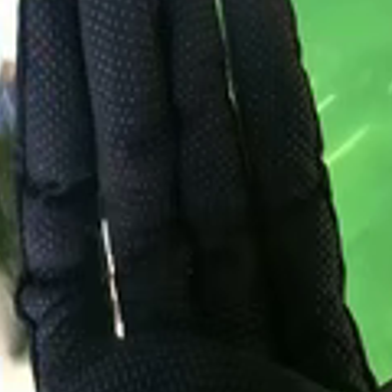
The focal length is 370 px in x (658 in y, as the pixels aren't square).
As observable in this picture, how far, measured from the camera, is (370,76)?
51.88 inches

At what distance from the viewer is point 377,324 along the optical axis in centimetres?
146.3

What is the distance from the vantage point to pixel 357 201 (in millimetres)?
1417

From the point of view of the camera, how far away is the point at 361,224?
1.427 meters

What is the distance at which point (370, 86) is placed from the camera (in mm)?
1325

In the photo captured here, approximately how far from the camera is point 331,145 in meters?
1.404

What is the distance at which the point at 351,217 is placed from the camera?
4.698 ft

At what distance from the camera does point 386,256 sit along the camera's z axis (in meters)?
1.422

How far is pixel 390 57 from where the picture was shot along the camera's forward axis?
1283 millimetres
